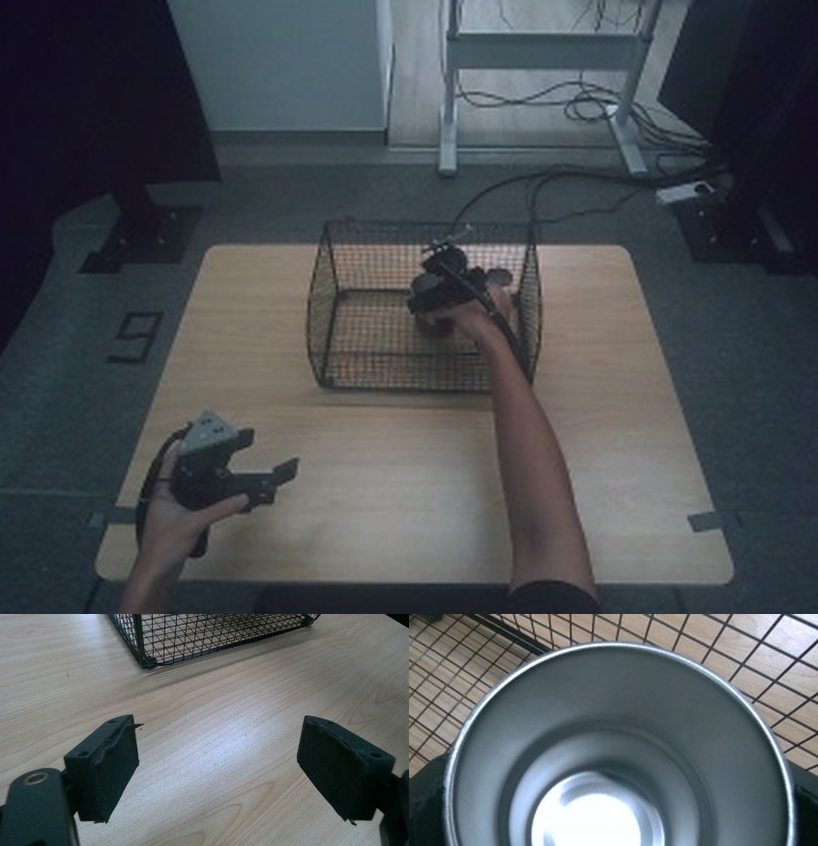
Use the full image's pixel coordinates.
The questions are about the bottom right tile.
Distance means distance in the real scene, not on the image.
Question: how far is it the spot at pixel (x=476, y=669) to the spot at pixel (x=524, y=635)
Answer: Approx. 35 millimetres

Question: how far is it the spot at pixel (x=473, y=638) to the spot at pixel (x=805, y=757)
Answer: Approx. 203 millimetres

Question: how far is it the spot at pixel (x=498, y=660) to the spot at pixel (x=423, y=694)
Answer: Approx. 48 millimetres

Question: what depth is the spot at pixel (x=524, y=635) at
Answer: Approx. 190 millimetres

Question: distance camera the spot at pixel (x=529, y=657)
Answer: Approx. 191 millimetres

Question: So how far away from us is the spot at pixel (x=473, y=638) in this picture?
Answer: Approx. 192 millimetres

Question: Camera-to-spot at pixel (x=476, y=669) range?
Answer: Approx. 184 millimetres

